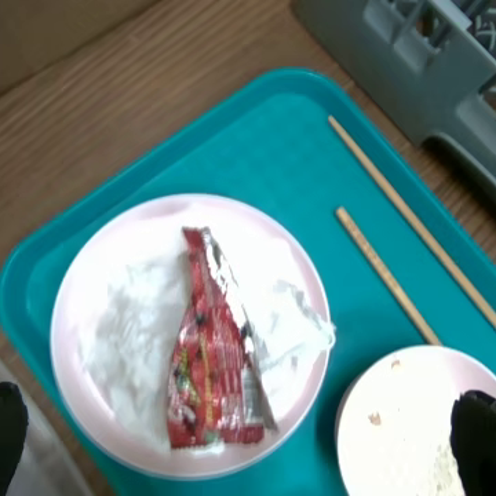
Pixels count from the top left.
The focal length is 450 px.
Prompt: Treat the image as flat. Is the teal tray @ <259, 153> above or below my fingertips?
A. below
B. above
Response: B

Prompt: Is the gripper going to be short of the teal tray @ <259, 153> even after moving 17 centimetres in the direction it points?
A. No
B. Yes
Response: B

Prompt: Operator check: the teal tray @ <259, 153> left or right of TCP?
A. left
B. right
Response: B

